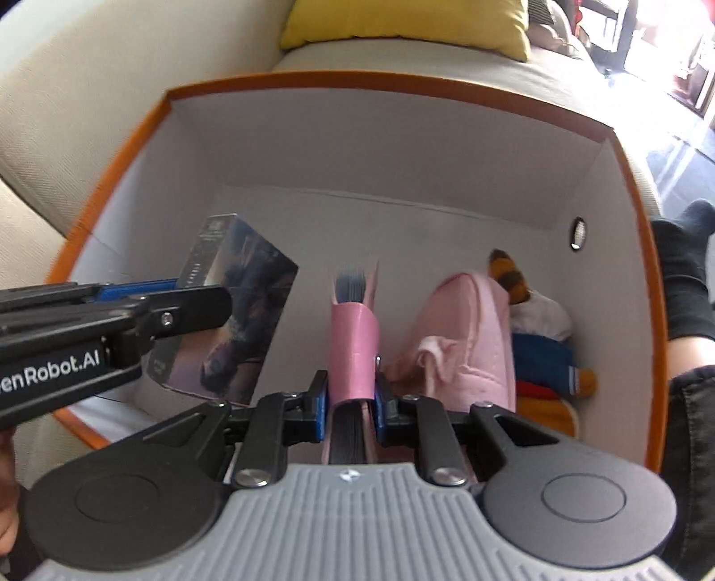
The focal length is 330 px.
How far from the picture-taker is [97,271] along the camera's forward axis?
0.177 m

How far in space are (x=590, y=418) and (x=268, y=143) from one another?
0.284 metres

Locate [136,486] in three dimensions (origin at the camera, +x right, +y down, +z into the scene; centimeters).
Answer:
(-4.1, 3.4, 4.9)

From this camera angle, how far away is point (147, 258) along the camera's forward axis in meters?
0.223

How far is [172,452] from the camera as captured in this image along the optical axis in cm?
6.1

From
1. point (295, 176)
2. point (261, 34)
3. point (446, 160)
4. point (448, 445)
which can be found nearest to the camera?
point (448, 445)

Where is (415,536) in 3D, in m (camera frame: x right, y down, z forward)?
(0.011, 0.035, 0.043)

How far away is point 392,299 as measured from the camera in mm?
234

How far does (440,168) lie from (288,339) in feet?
0.532

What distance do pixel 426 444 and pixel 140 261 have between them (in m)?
0.236

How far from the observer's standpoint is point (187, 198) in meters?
0.248

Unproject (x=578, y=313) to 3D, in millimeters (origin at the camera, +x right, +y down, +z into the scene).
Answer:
(144, 3, 175)

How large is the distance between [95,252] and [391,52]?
1.677 ft

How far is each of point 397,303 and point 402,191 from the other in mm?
91

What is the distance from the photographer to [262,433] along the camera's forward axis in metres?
0.074

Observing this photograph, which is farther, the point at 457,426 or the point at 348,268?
the point at 348,268

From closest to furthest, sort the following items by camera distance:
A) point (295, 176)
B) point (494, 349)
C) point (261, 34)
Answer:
1. point (494, 349)
2. point (295, 176)
3. point (261, 34)

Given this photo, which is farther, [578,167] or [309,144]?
[309,144]

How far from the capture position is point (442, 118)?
177 mm

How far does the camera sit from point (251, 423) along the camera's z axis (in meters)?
0.079

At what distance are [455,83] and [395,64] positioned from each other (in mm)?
347

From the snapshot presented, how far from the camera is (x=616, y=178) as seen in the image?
0.133 m

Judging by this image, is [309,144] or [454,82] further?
[309,144]
